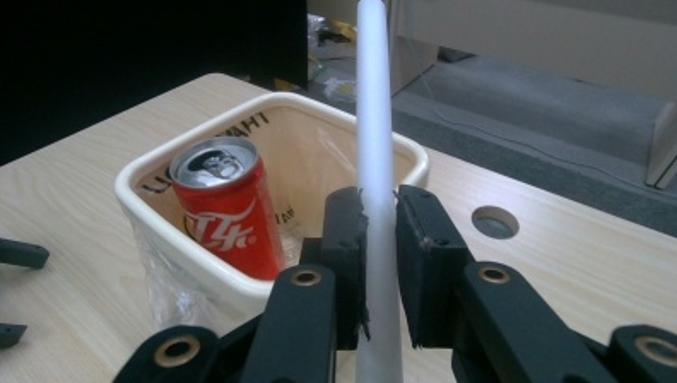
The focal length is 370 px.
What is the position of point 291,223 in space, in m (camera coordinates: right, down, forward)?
(-0.047, 0.032, 0.379)

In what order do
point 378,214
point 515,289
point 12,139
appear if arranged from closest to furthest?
point 515,289 < point 378,214 < point 12,139

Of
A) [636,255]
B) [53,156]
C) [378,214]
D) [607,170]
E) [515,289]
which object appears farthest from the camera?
[607,170]

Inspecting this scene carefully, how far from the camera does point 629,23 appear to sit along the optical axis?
115.8 cm

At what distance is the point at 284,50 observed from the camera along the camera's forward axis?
61.97 inches

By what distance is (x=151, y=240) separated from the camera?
0.690 ft

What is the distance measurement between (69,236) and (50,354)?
132 mm

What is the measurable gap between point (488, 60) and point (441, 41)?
776mm

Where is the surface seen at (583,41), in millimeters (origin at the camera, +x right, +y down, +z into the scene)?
(845, -515, 1256)

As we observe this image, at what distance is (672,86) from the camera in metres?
1.19

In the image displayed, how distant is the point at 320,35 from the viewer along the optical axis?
96.31 inches

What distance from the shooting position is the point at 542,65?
1372 mm

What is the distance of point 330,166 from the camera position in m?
0.32

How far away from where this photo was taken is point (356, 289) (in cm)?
7.6

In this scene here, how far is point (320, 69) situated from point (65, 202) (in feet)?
5.94

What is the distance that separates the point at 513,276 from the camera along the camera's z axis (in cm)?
6.8

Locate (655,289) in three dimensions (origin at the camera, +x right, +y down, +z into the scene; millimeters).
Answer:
(289, 90, 333)

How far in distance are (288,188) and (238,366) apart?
299mm

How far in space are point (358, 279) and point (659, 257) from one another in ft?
1.39

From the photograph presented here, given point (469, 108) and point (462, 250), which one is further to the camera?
point (469, 108)

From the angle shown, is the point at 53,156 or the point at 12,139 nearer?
the point at 53,156

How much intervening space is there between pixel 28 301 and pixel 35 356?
59mm

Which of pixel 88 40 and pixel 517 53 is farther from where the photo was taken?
pixel 517 53
